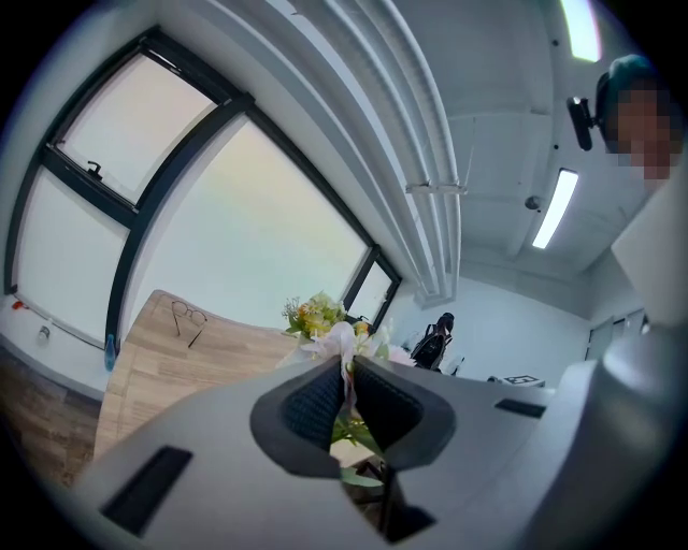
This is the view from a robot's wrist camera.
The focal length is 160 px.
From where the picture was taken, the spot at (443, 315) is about 191.8 cm away.
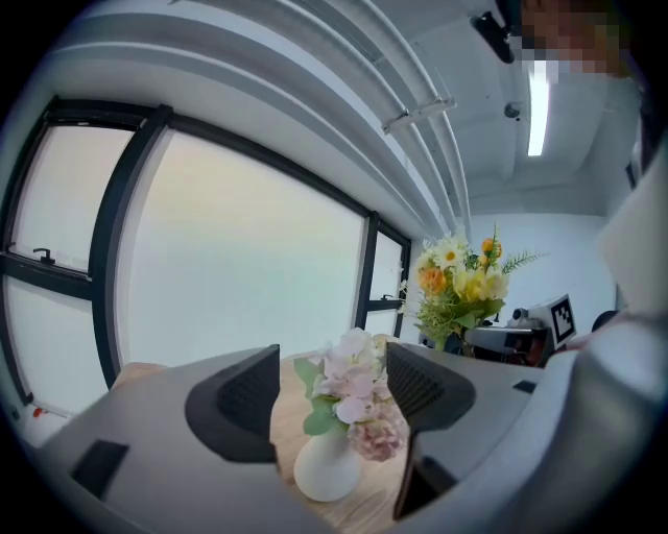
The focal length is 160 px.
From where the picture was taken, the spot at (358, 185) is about 102.6 cm away.
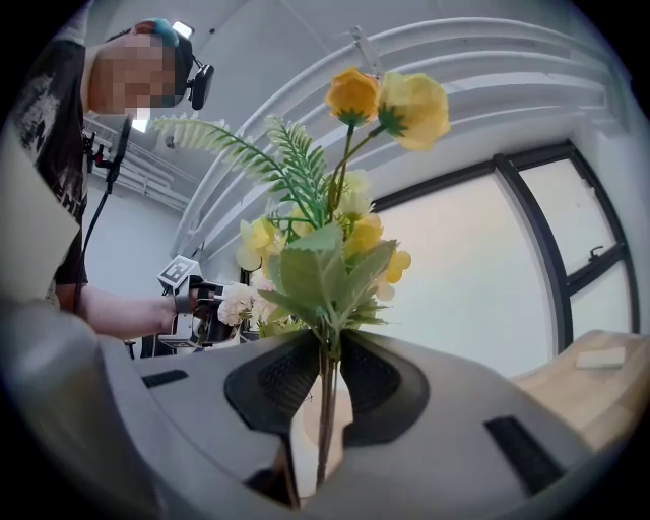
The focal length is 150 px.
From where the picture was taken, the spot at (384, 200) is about 97.6 cm away.
